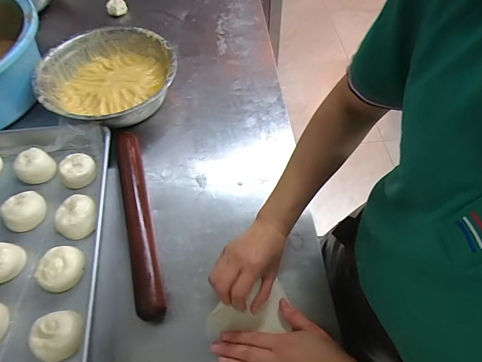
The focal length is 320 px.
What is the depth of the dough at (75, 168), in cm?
53.9
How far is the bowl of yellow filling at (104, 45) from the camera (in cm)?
63.8
